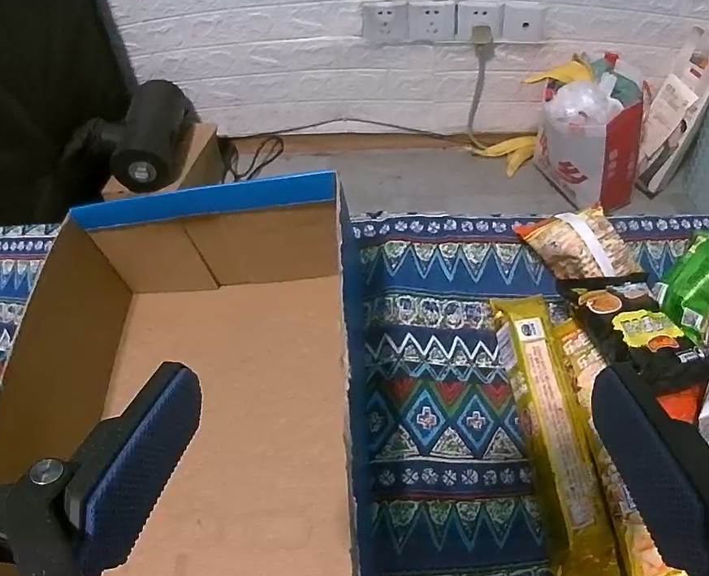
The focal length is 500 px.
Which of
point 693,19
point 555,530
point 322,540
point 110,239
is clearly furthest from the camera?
point 693,19

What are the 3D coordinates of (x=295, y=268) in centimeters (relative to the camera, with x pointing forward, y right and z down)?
(39.6, -4.7, -1.5)

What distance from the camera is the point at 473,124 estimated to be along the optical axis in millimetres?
973

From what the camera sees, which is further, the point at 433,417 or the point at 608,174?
the point at 608,174

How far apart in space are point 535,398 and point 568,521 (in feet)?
0.286

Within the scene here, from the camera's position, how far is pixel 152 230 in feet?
1.185

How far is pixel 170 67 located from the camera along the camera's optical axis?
90.2cm

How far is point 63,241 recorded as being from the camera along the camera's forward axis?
339mm

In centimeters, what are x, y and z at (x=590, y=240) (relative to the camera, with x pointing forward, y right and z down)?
(34.3, 17.6, -3.3)

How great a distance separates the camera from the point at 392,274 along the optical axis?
38.7 cm

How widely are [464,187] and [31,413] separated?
0.857 metres

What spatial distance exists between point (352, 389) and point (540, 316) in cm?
16.7

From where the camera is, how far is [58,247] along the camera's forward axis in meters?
0.331

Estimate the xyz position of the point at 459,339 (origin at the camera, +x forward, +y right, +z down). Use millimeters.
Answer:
(363, 77, 39)

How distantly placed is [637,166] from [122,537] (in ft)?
3.350

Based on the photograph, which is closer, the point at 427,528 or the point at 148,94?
the point at 427,528

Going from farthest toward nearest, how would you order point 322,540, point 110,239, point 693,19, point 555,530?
point 693,19, point 110,239, point 322,540, point 555,530

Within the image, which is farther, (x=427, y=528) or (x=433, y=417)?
(x=433, y=417)

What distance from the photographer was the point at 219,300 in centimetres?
41.4

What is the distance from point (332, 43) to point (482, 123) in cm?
35.2

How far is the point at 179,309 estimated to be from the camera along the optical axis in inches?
16.30

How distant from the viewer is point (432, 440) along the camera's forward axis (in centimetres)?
31.7

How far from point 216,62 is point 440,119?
474mm
